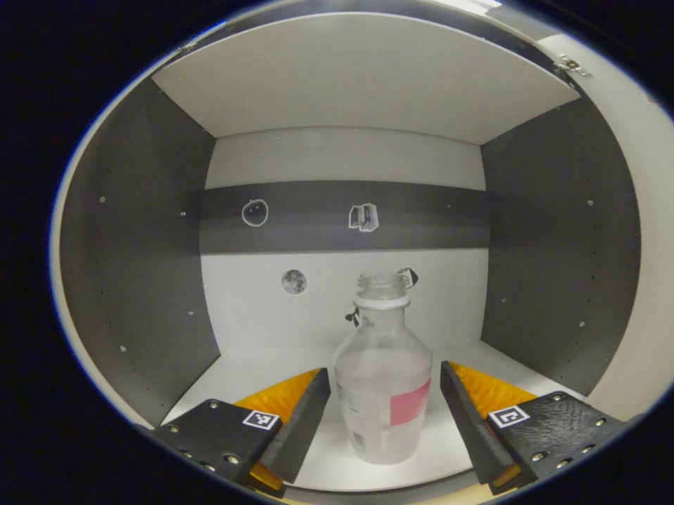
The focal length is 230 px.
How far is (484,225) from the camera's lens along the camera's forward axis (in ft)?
1.113

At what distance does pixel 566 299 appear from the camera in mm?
158

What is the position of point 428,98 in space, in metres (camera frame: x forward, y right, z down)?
(0.223, 0.113, -0.246)

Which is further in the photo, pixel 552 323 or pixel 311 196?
pixel 311 196

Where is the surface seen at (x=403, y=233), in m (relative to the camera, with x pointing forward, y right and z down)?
(0.339, 0.103, -0.034)

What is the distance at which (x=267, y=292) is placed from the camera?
0.343 meters

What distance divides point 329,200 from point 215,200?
196 mm

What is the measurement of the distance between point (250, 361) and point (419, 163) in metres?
0.492

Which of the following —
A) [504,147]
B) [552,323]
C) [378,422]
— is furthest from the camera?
[504,147]

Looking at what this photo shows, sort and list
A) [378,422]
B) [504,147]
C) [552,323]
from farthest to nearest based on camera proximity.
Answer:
[504,147] > [552,323] > [378,422]

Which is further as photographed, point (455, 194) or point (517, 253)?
point (455, 194)

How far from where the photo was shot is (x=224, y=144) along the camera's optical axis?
1.081 feet

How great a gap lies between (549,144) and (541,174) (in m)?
0.056

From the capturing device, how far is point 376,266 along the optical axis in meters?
0.342

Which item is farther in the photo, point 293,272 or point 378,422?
point 293,272

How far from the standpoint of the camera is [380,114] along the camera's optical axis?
0.285 metres

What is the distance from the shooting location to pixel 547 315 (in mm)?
189

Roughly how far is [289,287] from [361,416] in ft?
0.855

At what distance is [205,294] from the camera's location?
1.122ft

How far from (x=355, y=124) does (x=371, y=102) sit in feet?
0.238

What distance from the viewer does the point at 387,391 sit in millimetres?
97

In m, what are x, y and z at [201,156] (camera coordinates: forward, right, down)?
(0.299, -0.238, -0.182)

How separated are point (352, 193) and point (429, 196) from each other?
12.8cm
